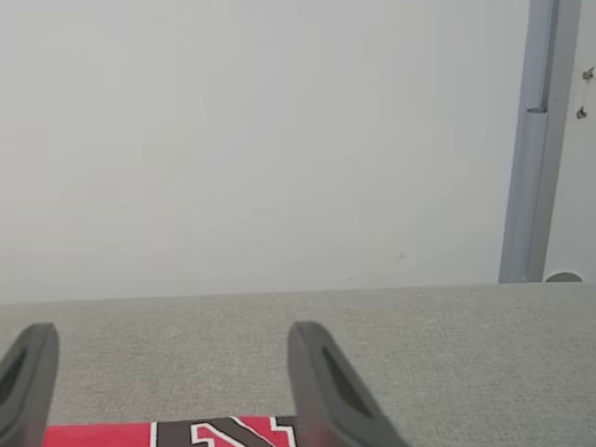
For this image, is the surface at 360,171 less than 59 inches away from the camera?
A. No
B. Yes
B
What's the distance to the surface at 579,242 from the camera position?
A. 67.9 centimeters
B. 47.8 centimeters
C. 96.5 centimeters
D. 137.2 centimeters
A
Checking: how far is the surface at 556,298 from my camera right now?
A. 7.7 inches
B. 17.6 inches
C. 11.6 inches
B
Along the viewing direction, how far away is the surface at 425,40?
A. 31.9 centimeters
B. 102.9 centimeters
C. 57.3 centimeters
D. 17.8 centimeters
C
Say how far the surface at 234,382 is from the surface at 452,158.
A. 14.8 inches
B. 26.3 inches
A
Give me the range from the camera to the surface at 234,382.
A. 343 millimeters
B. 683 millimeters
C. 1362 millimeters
A
